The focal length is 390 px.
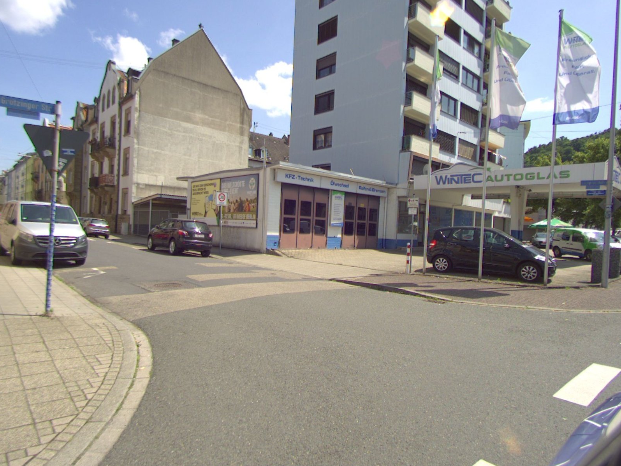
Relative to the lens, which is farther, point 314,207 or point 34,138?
point 314,207

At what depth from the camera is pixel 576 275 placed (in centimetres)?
1376

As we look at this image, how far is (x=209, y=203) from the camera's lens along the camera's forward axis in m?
22.4

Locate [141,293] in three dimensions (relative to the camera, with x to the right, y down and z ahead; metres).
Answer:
(-3.45, 1.18, 7.68)

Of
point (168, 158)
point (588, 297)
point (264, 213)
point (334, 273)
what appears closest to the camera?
point (588, 297)

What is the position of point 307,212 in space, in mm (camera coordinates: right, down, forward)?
(-205, -1172, 23434)

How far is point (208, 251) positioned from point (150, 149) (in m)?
20.3

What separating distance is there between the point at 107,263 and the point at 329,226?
480 inches

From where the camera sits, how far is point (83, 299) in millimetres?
6780

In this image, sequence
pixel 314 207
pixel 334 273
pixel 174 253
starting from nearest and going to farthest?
pixel 334 273, pixel 174 253, pixel 314 207

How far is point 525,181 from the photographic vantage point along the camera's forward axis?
19.3 metres

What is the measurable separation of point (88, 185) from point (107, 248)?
2625 centimetres

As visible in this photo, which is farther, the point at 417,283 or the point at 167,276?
the point at 417,283

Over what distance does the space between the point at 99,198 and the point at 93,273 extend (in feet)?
114

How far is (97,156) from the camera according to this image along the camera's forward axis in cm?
3807

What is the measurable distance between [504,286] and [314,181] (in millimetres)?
11247

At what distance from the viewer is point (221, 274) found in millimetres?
10803

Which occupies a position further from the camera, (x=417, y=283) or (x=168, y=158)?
(x=168, y=158)

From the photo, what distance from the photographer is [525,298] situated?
9469 millimetres

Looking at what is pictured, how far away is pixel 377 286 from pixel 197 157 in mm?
30112

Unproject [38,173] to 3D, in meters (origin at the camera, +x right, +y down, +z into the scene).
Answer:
(-50.65, -10.66, 68.89)

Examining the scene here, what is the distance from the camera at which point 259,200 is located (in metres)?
18.9

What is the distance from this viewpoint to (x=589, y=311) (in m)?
8.29
